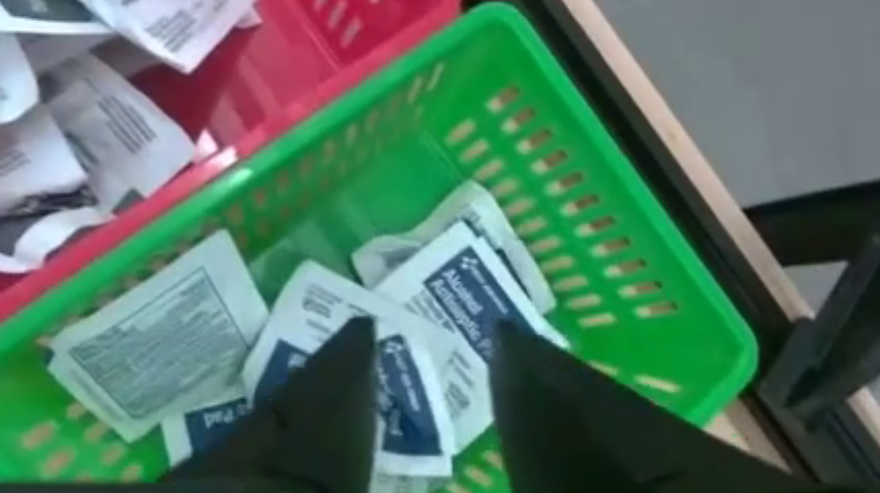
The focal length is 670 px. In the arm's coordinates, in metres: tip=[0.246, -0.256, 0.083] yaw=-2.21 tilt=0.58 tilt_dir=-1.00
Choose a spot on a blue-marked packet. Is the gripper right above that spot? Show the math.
Blue-marked packet: at (455, 286)
Going straight down, the gripper lands at: (363, 346)
Offset right in the image ~ 0.032 m
Offset up in the image ~ 0.017 m
Image right, in the arm's axes = (cos(yaw), sin(yaw)) = (cos(-2.21), sin(-2.21)) = (-0.597, -0.803)
Image up, in the arm's axes = (-sin(yaw), cos(yaw)) = (0.803, -0.597)
Move = offset right * image right + offset up * image up = 0.032 * (-0.597, -0.803) + 0.017 * (0.803, -0.597) = (-0.005, -0.036) m
Goal = tip + move = (0.246, -0.256) + (-0.005, -0.036) = (0.241, -0.292) m
Length of the move = sqrt((-0.005)**2 + (-0.036)**2) = 0.036 m
Lined up (within 0.02 m)? 0.036 >= 0.02, so no
